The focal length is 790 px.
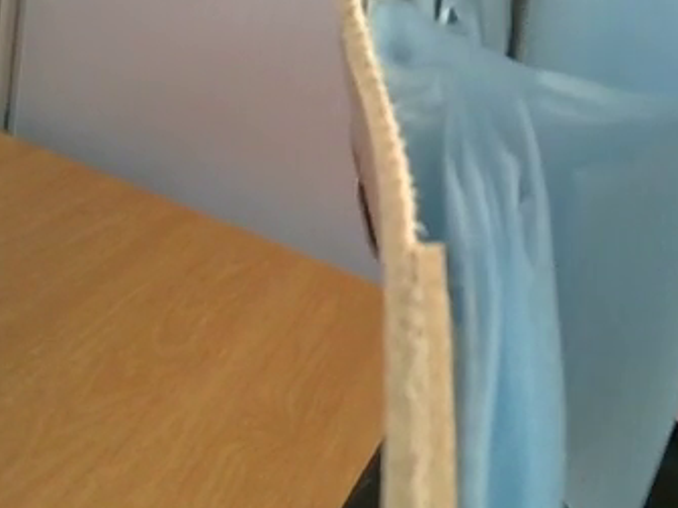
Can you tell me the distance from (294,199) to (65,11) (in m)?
0.316

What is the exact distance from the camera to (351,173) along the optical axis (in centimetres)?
84.2

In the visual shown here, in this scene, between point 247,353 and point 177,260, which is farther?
point 177,260

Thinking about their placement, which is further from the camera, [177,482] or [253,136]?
[253,136]

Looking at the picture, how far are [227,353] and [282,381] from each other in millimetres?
54

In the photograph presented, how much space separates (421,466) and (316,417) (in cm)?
59.6

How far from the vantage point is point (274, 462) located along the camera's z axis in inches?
23.62

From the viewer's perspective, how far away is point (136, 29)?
0.856 m

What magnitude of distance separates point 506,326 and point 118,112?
0.885 meters

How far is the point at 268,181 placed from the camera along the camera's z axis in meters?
0.875

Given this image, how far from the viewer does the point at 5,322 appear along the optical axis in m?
0.661

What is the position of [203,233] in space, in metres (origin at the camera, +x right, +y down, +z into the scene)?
(-0.135, -0.022, 0.838)

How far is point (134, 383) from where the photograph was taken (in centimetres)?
63.6

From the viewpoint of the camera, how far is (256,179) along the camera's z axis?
0.879 metres

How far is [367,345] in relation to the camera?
0.743 m

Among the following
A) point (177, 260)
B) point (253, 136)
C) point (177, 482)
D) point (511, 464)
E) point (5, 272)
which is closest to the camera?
point (511, 464)

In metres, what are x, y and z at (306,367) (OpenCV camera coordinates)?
(-0.025, 0.096, 0.699)
